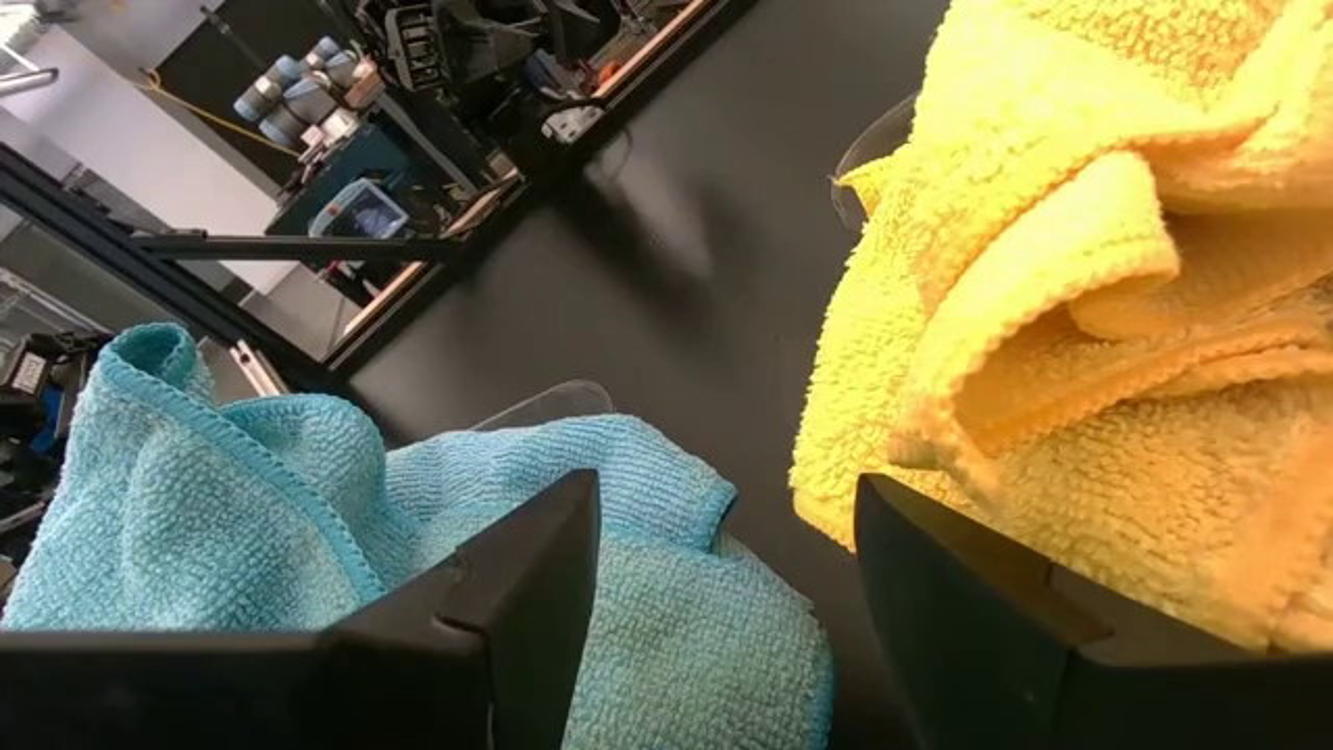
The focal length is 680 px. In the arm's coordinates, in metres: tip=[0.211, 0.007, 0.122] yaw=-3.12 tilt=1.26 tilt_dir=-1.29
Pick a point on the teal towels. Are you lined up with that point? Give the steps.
Teal towels: at (253, 523)
Spot straight below the gripper: (1019, 731)
Gap right in the picture ≈ -0.086 m
Gap up in the picture ≈ 0.009 m
Picture right, in the arm's axes = (cos(yaw), sin(yaw)) = (cos(-3.12), sin(-3.12)) = (-1.000, -0.022)
Picture up, in the arm's axes = (-sin(yaw), cos(yaw)) = (0.022, -1.000)
Move = gap right · picture right + gap up · picture up = -0.086 · (-1.000, -0.022) + 0.009 · (0.022, -1.000) = (0.086, -0.007) m
Target = tip + move = (0.211, 0.007) + (0.086, -0.007) = (0.297, 0.000) m
Length of the move = √(0.086² + (-0.007)²) = 0.086 m
Lined up (within 0.02 m)? 0.086 ≥ 0.02, so no
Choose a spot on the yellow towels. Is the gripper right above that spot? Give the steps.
Yellow towels: at (1084, 273)
Spot straight below the gripper: (1019, 731)
Gap right in the picture ≈ 0.056 m
Gap up in the picture ≈ -0.008 m (measured in the arm's xy plane; from this camera angle, the point appears above the landing spot)
Picture right, in the arm's axes = (cos(yaw), sin(yaw)) = (cos(-3.12), sin(-3.12)) = (-1.000, -0.022)
Picture up, in the arm's axes = (-sin(yaw), cos(yaw)) = (0.022, -1.000)
Move = gap right · picture right + gap up · picture up = 0.056 · (-1.000, -0.022) + (-0.008) · (0.022, -1.000) = (-0.056, 0.007) m
Target = tip + move = (0.211, 0.007) + (-0.056, 0.007) = (0.155, 0.014) m
Length of the move = √((-0.056)² + 0.007²) = 0.056 m
Lined up (within 0.02 m)? 0.056 ≥ 0.02, so no
